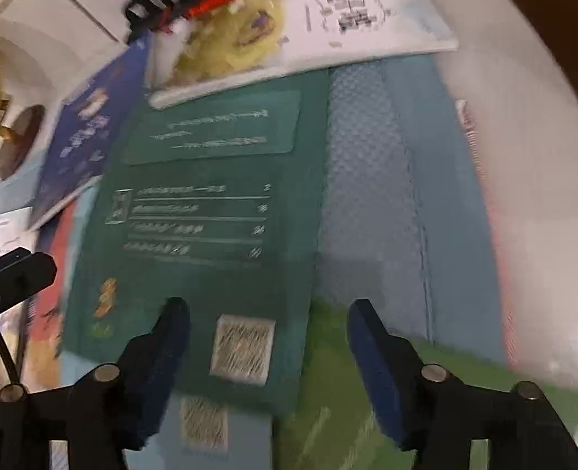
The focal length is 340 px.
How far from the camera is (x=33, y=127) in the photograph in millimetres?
383

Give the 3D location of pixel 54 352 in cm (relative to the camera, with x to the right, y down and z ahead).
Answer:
(-17.8, 9.4, 20.6)

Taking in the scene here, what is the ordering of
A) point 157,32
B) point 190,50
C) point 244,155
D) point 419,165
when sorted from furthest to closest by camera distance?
point 157,32
point 190,50
point 244,155
point 419,165

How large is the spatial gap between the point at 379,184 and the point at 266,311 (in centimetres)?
8.4

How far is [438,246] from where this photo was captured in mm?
150

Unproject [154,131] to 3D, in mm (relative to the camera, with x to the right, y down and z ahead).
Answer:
(-95, -73, 222)

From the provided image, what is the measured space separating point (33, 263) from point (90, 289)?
0.064m

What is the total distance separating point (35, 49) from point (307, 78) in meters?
0.451

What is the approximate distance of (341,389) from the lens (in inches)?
5.53

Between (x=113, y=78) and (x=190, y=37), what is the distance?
3.95 inches

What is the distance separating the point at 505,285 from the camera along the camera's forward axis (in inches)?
5.28

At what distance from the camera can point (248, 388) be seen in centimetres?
15.2

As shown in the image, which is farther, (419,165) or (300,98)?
(300,98)

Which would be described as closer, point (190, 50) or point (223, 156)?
point (223, 156)

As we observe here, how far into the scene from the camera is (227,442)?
14.7 cm

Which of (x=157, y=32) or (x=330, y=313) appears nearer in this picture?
(x=330, y=313)

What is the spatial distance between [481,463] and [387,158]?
157 mm

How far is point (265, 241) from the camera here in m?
0.172

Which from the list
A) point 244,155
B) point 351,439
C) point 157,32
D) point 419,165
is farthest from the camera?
point 157,32

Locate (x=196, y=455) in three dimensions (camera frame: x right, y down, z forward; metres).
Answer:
(-0.047, 0.119, 0.150)

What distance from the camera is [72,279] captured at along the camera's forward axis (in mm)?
200

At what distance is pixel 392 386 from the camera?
0.076 metres

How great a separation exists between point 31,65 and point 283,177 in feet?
1.644
